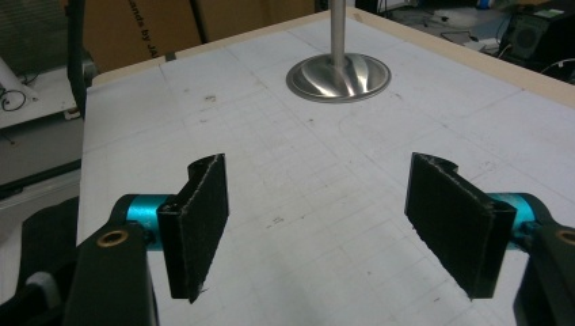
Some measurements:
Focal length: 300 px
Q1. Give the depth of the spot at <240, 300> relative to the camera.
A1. I'd estimate 203 millimeters.

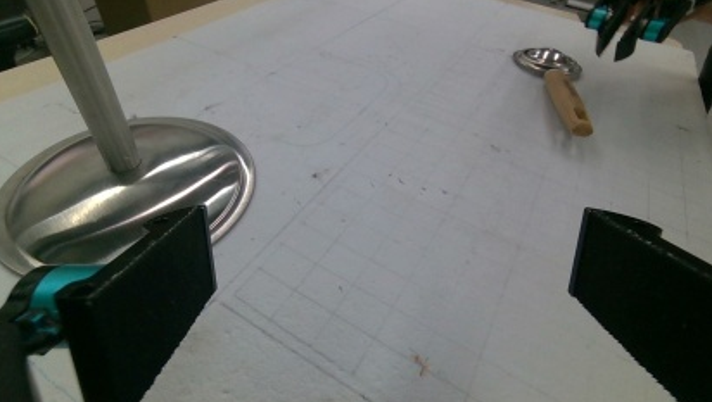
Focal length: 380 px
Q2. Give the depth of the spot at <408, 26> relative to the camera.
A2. I'd estimate 463 millimeters.

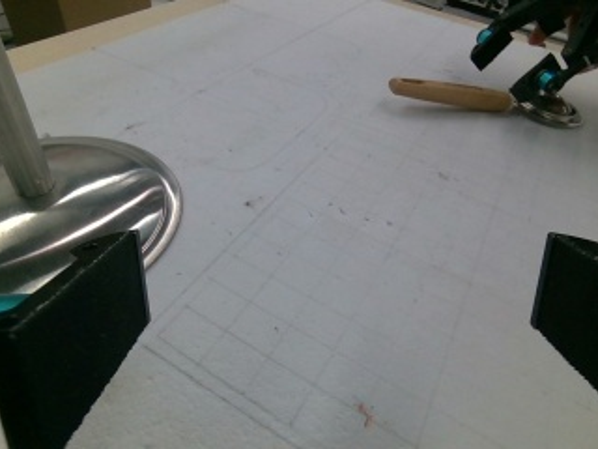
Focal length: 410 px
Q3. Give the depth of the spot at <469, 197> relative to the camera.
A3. I'd estimate 287 millimeters.

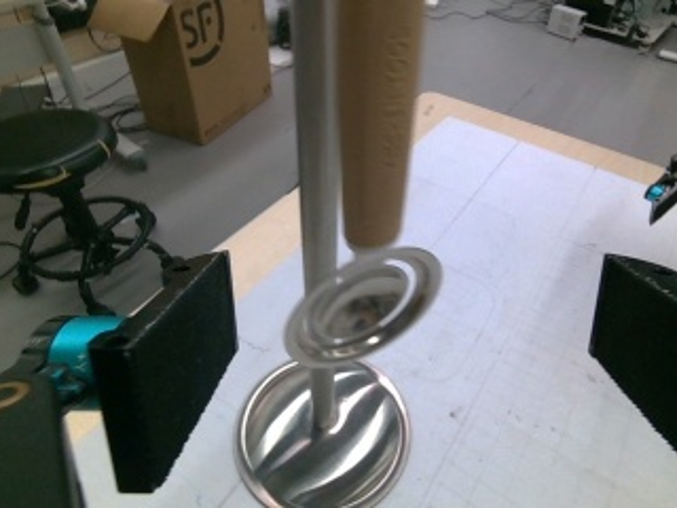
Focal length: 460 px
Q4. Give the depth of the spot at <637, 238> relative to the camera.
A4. I'd estimate 570 millimeters.

